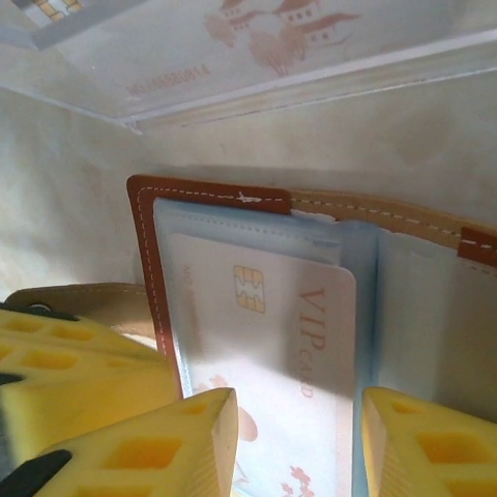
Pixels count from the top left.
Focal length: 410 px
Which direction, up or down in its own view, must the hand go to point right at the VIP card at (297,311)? up
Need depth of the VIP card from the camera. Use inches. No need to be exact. 4
